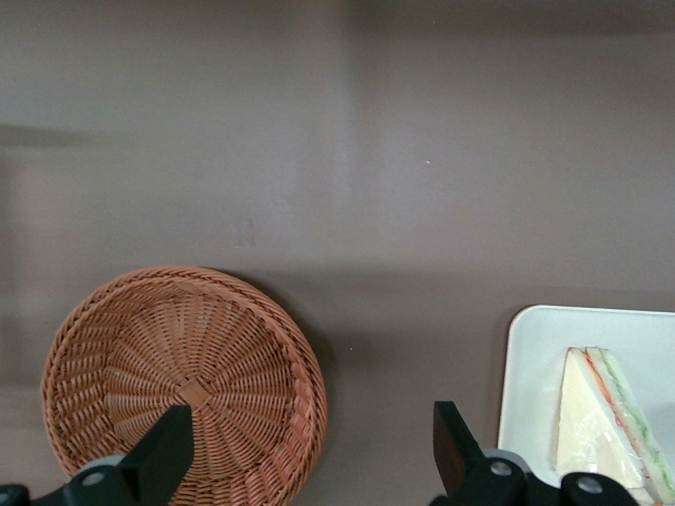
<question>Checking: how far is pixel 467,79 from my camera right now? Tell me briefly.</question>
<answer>Around 43.2cm.</answer>
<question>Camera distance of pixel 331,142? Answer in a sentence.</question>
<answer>It's 44.2cm away.</answer>
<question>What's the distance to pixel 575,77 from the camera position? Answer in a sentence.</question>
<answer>It's 42.8cm away.</answer>
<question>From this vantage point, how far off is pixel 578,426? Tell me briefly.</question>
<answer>About 43.3cm from the camera.</answer>
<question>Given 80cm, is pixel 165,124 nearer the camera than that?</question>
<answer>Yes</answer>
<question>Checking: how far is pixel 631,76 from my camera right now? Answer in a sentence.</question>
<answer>The depth is 42.7cm.</answer>
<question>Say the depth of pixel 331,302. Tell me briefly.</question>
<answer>Close to 45.9cm.</answer>
